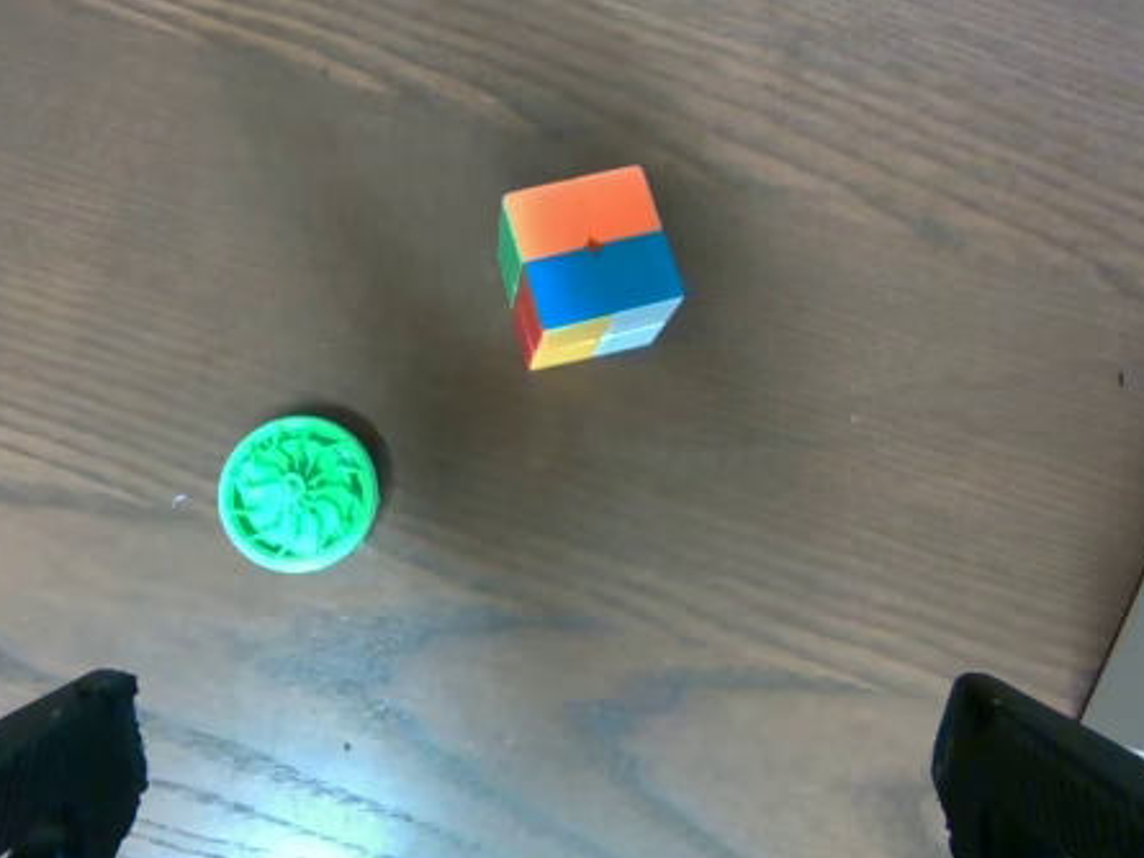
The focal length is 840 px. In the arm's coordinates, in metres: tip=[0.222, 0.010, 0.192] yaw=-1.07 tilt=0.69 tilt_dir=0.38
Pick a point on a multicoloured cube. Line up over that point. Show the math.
Multicoloured cube: pixel (587, 265)
Spot straight below the gripper: (465, 650)
Gap right in the image ≈ 0.035 m
Gap up in the image ≈ 0.124 m
Image right, in the arm's axes = (cos(yaw), sin(yaw)) = (cos(-1.07), sin(-1.07)) = (0.480, -0.877)
Image up, in the arm's axes = (-sin(yaw), cos(yaw)) = (0.877, 0.480)
Move = gap right × image right + gap up × image up = 0.035 × (0.480, -0.877) + 0.124 × (0.877, 0.480) = (0.126, 0.029) m
New position = tip + move = (0.222, 0.010) + (0.126, 0.029) = (0.348, 0.039) m
Distance to move = √(0.126² + 0.029²) = 0.129 m
Lined up to begin with (within 0.02 m)? 0.129 ≥ 0.02, so no
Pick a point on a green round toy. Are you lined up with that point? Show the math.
Green round toy: pixel (296, 476)
Spot straight below the gripper: (465, 650)
Gap right in the image ≈ -0.057 m
Gap up in the image ≈ 0.056 m
Image right, in the arm's axes = (cos(yaw), sin(yaw)) = (cos(-1.07), sin(-1.07)) = (0.480, -0.877)
Image up, in the arm's axes = (-sin(yaw), cos(yaw)) = (0.877, 0.480)
Move = gap right × image right + gap up × image up = -0.057 × (0.480, -0.877) + 0.056 × (0.877, 0.480) = (0.022, 0.077) m
New position = tip + move = (0.222, 0.010) + (0.022, 0.077) = (0.244, 0.087) m
Distance to move = √(0.022² + 0.077²) = 0.080 m
Lined up (within 0.02 m)? 0.080 ≥ 0.02, so no
